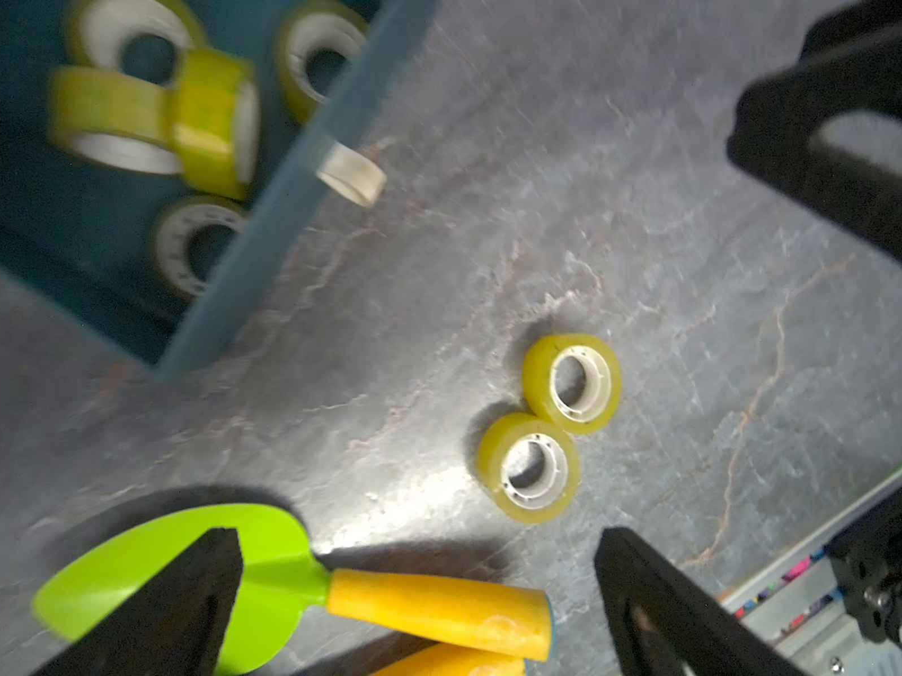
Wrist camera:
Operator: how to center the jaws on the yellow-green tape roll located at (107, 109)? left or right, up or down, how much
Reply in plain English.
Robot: I'd say 10.2 cm to the left and 9.3 cm up.
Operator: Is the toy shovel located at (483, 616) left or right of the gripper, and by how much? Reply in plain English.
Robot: 3.1 cm to the right or so.
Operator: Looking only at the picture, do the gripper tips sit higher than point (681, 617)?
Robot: Yes.
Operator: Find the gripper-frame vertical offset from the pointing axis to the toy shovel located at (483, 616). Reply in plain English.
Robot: The up/down offset of the toy shovel located at (483, 616) from the tool axis, in the gripper's frame, is 9.1 cm down.
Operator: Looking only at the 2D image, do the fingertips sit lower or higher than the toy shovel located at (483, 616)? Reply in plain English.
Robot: The fingertips are higher in the 2D image.
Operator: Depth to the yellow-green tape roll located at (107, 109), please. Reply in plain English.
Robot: Roughly 12.7 cm from the viewpoint.
